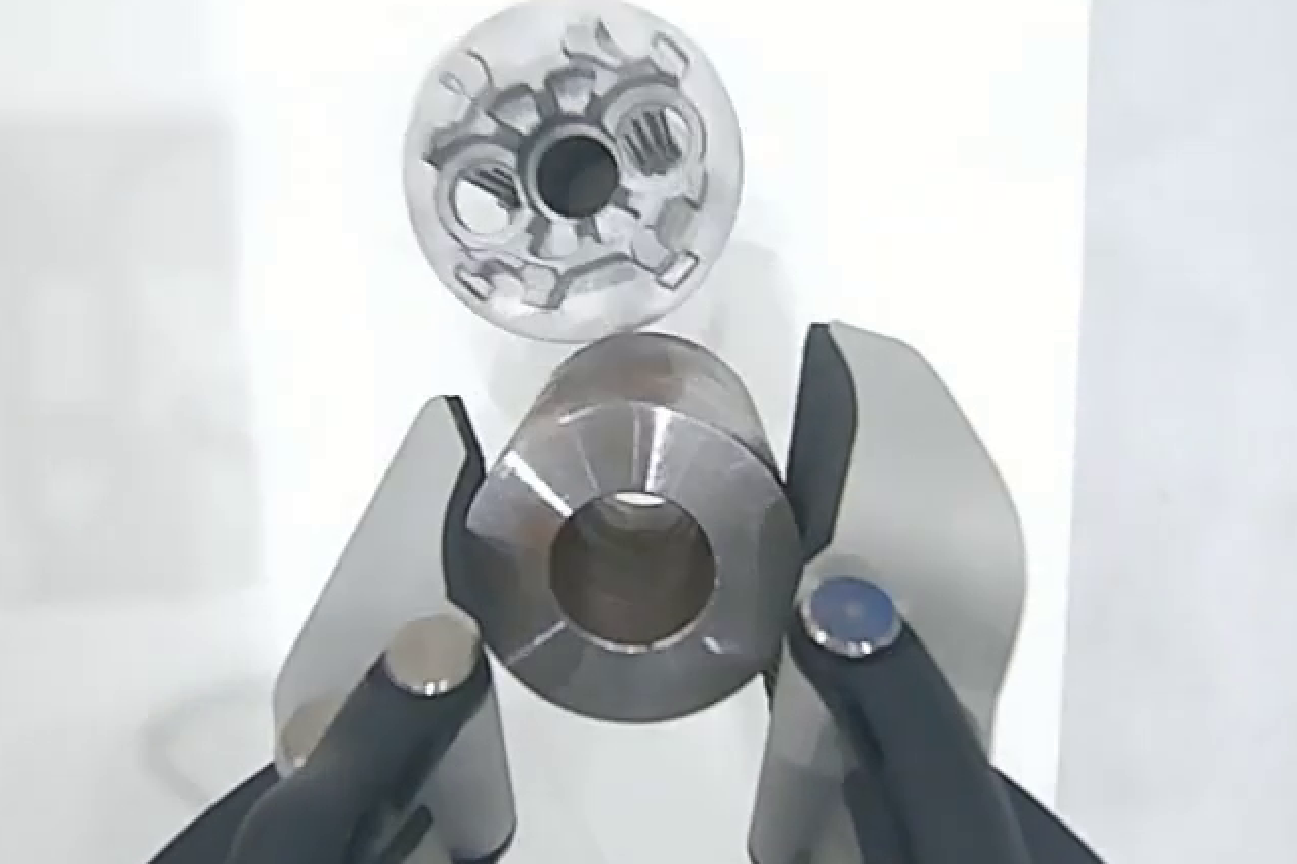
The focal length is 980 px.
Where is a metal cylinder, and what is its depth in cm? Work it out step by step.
Location: (630, 529)
Edges: (476, 587), (777, 478)
Apparent size = √((777 − 476)² + (587 − 478)²) = 320 px
True size ≈ 3.5 cm
Distance from the camera = focal length × true size ÷ apparent size = 980 × 3.5 ÷ 320 = 10.7 cm
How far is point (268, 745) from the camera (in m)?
0.239
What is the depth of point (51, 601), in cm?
24.0
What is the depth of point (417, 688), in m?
0.083
